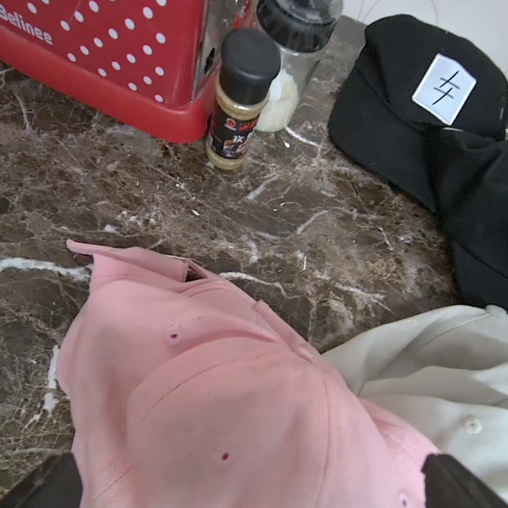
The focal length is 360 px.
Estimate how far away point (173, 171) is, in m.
0.310
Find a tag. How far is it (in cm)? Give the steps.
Position in the image: (446, 87)
Opposite edges: (424, 76), (465, 101)
Size in the image = √((465 − 424)² + (101 − 76)²) = 48 px
Actual size ≈ 4.9 cm
Depth = focal length × actual size ÷ size in the image = 360 × 4.9 ÷ 48 = 36.8 cm
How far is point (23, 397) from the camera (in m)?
0.226
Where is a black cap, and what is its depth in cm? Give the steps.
Position in the image: (251, 58)
Opposite edges: (222, 64), (279, 69)
Size in the image = √((279 − 222)² + (69 − 64)²) = 57 px
Actual size ≈ 3.8 cm
Depth = focal length × actual size ÷ size in the image = 360 × 3.8 ÷ 57 = 24.0 cm
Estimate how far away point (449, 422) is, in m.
0.194
